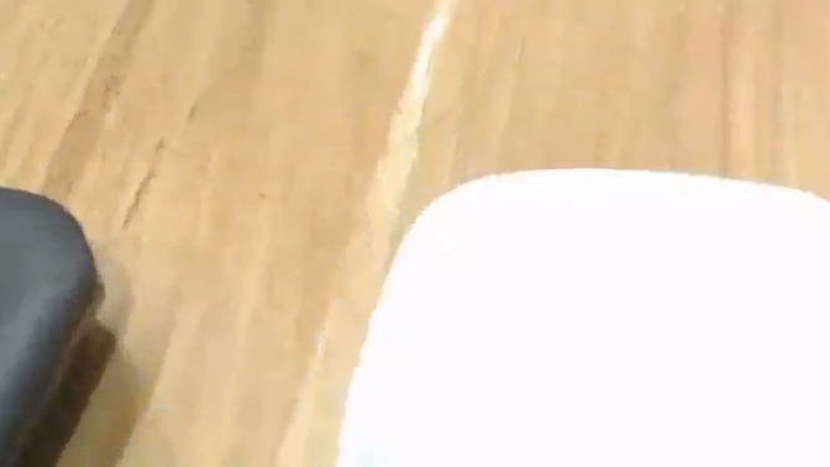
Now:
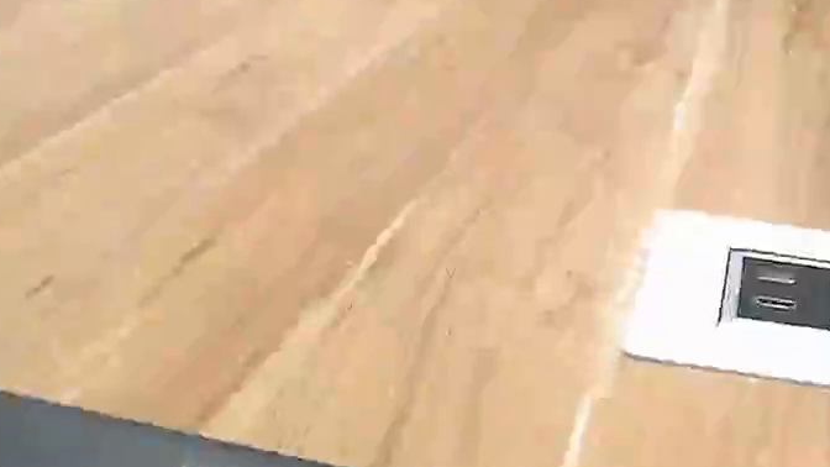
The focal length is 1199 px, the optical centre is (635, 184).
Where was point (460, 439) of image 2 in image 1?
[219, 88]
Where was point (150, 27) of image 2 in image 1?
out of view
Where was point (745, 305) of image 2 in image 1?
out of view
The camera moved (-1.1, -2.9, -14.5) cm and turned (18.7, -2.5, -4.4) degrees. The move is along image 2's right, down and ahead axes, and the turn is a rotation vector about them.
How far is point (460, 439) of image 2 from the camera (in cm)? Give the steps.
In image 1: (219, 88)
Lens distortion: small
Corrected for the turn = (219, 88) rotated by (-18.7, 2.5, 4.4) degrees = (262, 453)
Shift in x = 262 − 460 = -198 px
Pixels from centre = 262 − 635 = -373 px
Depth = (focal length × move right − pixels from centre × move ahead) / shift = (1199 × (-1.1) − (-373) × (-14.5)) / (-198) = (-1318.9 − 5408.5) / (-198) = -6727.4 / (-198) = 34.0 cm
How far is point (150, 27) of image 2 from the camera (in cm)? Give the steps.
In image 1: out of view, so can't triangulate
Depth ≈ 68.8 cm
